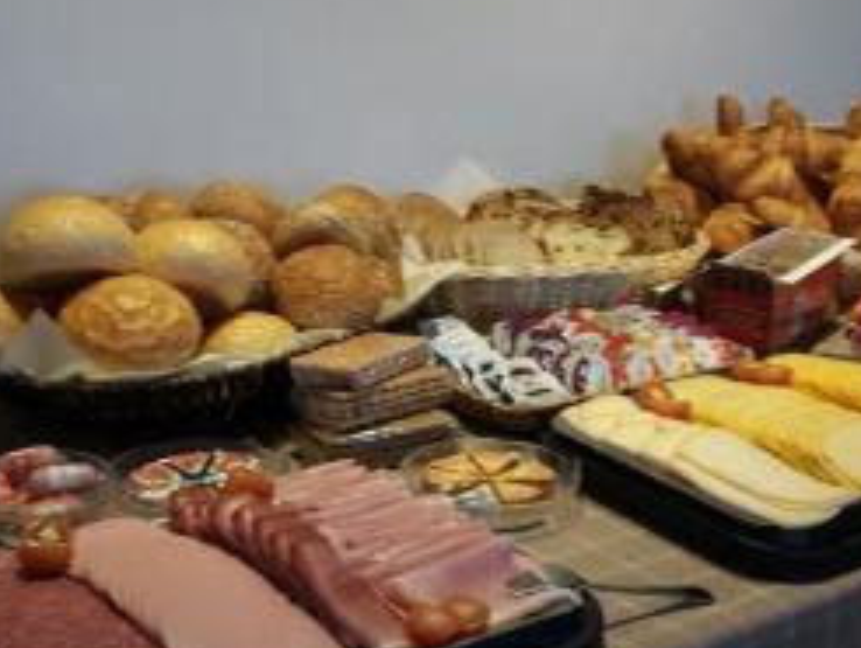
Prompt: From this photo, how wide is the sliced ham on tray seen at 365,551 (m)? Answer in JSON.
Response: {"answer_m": 0.12}

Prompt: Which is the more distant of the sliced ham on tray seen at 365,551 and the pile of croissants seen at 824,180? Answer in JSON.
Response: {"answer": "pile of croissants"}

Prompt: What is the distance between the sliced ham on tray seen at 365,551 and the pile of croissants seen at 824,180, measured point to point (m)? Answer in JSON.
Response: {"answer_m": 1.04}

